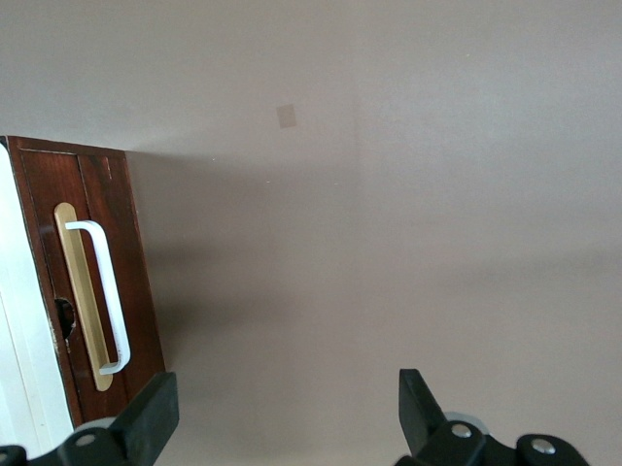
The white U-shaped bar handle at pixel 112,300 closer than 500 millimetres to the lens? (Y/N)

Y

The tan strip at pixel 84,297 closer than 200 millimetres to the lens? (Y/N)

N

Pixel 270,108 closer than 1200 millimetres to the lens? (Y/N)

Y

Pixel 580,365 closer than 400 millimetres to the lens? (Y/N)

N

